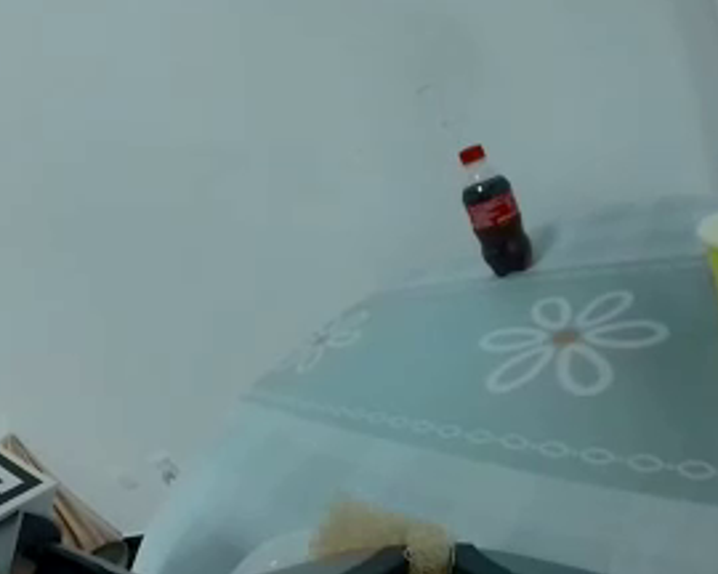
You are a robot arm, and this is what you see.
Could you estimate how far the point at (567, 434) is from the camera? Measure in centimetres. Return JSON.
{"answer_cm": 21.4}
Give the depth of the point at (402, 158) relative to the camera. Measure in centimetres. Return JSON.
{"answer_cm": 79.0}
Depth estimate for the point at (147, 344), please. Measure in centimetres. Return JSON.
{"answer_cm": 108.4}
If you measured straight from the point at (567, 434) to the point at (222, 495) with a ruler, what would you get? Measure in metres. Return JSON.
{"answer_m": 0.306}
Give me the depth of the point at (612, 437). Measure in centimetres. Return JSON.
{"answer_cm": 19.3}
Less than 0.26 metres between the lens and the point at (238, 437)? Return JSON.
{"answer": false}
